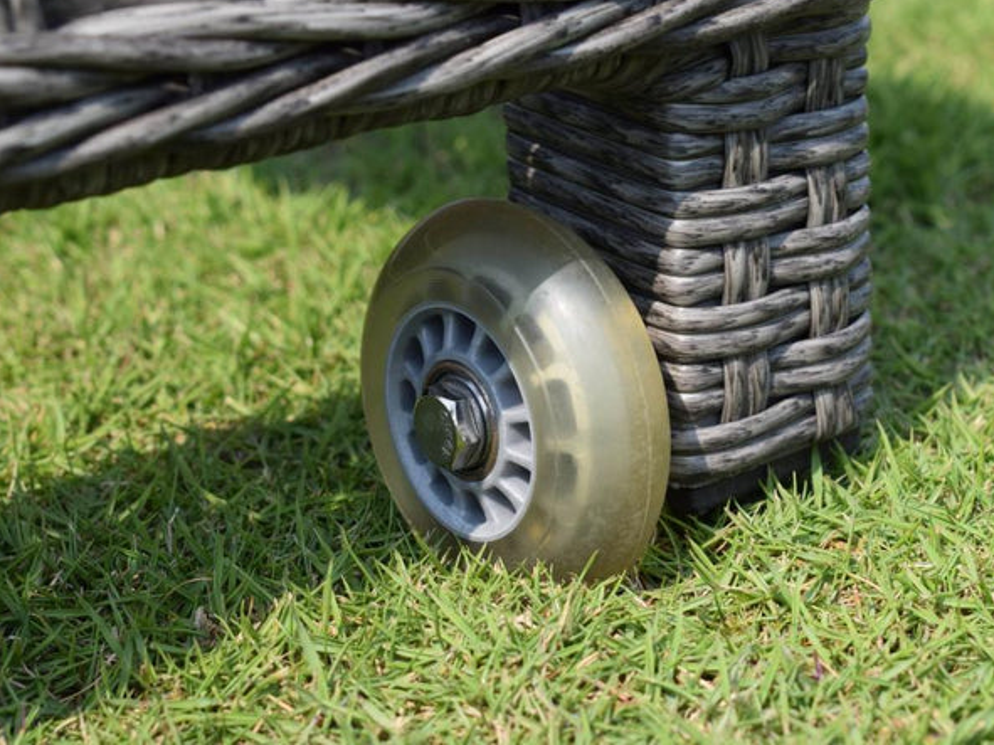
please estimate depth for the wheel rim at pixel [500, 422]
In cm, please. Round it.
41 cm
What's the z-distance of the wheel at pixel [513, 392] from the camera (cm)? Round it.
41 cm
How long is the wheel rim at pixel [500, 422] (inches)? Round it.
2 in
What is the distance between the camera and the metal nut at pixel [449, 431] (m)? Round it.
0.41 m
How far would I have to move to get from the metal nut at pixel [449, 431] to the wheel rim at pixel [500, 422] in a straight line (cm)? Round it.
1 cm
